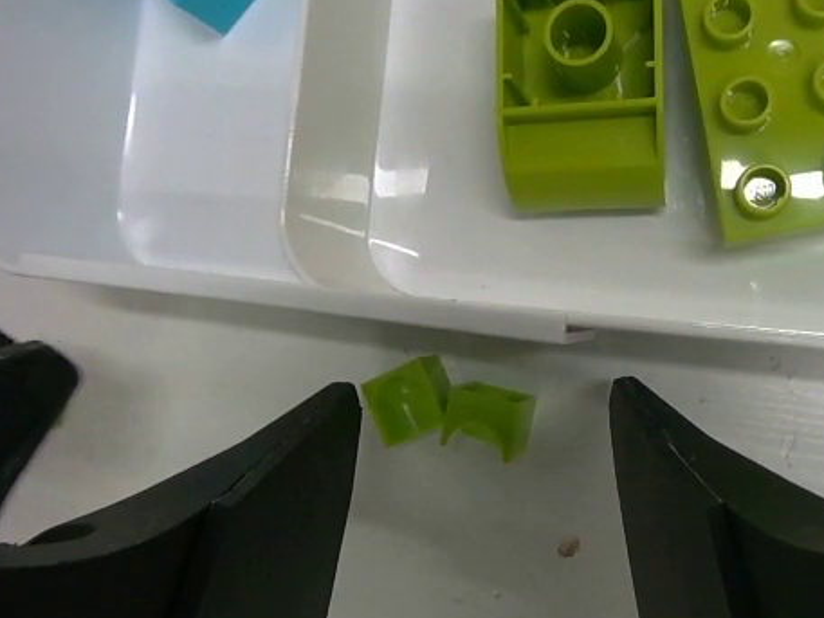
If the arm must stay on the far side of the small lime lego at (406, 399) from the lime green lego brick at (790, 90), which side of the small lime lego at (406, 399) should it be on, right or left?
left

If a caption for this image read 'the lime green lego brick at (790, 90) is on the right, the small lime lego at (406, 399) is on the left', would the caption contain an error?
no

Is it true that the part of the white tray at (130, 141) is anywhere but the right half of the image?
yes

